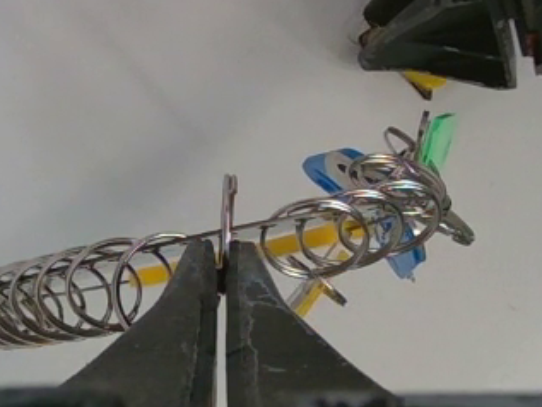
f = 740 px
### Where along the depth axis is point (395, 272), counting from the camera?
14.9 in

### Please tell me the depth of point (293, 383) as seen from the camera.
3.1 in

### How far are point (450, 113) and point (532, 305) from each other?
4.2 in

### what is distance of point (52, 33) to the camera
16.2 in

### Please report the distance between the lens and point (488, 240).
15.1 in

### How far is point (293, 383) to point (488, 240)?
12.7 in

